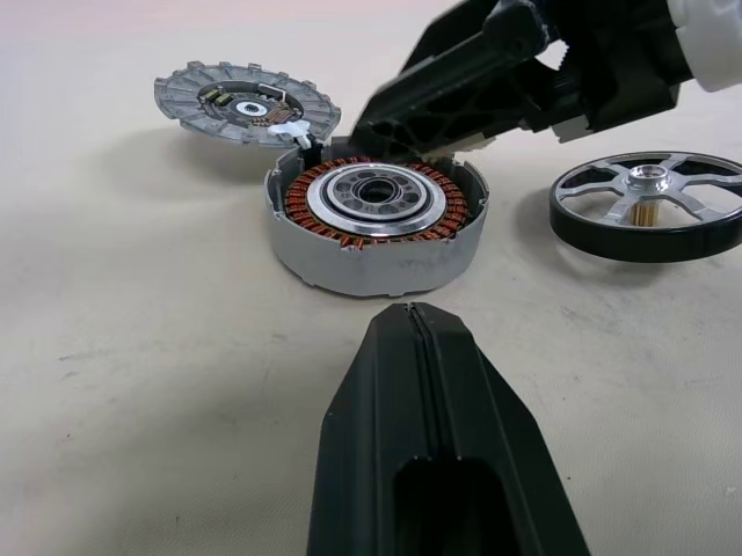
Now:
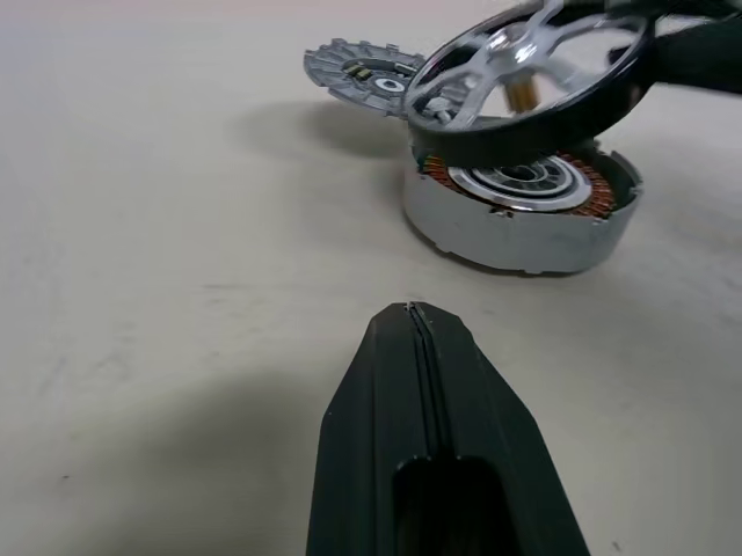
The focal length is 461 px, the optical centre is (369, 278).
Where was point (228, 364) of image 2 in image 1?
[83, 447]
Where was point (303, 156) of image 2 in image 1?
[165, 192]
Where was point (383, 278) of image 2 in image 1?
[249, 321]
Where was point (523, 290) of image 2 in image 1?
hidden
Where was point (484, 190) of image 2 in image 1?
[343, 220]
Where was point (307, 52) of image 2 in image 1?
[158, 81]
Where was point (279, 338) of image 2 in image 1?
[139, 408]
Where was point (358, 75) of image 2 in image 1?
[217, 101]
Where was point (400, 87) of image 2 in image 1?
[262, 110]
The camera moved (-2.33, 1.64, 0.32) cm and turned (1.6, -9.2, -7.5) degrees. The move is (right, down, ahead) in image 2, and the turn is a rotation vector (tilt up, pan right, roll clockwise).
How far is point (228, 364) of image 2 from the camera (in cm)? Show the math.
Match in image 1: (83, 447)
Lens distortion: small
Corrected for the turn = (83, 447) rotated by (-1.6, 9.2, 7.5) degrees = (157, 416)
Disparity in x = 157 - 228 = -71 px
Pixels from centre = 157 - 369 = -212 px
Depth = (focal length · move right - pixels from centre · move ahead) / disparity = (461 · (-2.33) - (-212) · 0.32) / (-71) = (-1074.13 - (-67.84)) / (-71) = -1006.29 / (-71) = 14.2 cm
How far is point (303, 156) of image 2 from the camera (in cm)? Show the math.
Match in image 1: (165, 192)
Lens distortion: small
Corrected for the turn = (165, 192) rotated by (-1.6, 9.2, 7.5) degrees = (260, 190)
Disparity in x = 260 - 303 = -43 px
Pixels from centre = 260 - 369 = -109 px
Depth = (focal length · move right - pixels from centre · move ahead) / disparity = (461 · (-2.33) - (-109) · 0.32) / (-43) = (-1074.13 - (-34.88)) / (-43) = -1039.25 / (-43) = 24.2 cm
